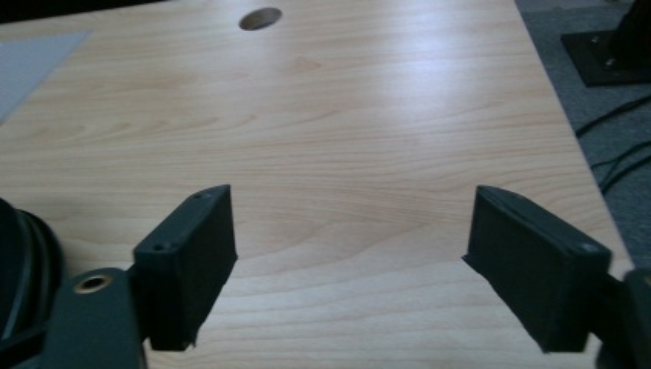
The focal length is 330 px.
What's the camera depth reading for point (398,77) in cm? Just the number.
25.9
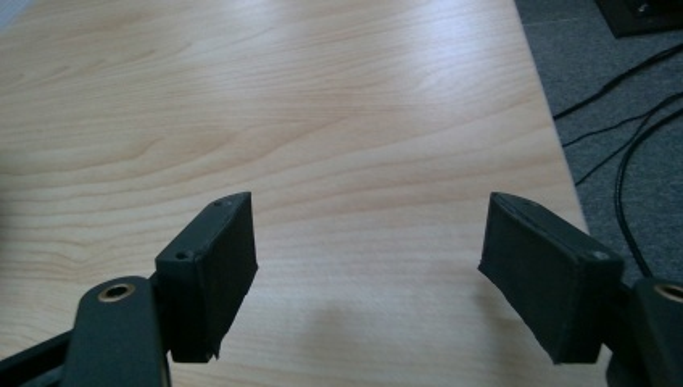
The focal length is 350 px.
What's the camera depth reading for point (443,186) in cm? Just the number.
13.6
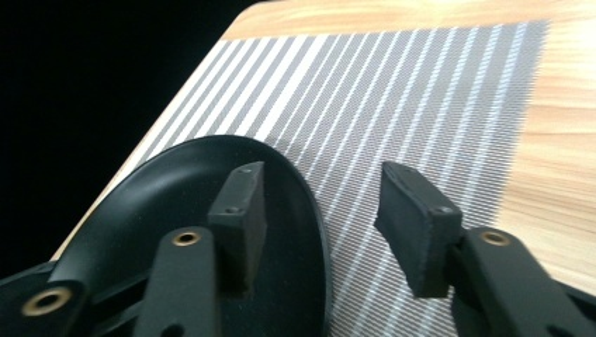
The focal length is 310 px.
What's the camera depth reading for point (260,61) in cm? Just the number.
29.0
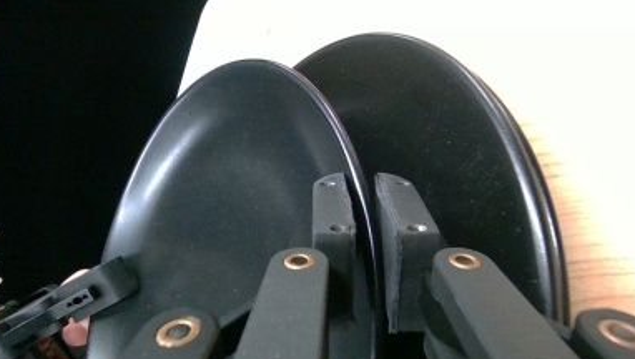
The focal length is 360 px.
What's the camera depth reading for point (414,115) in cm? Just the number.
12.6
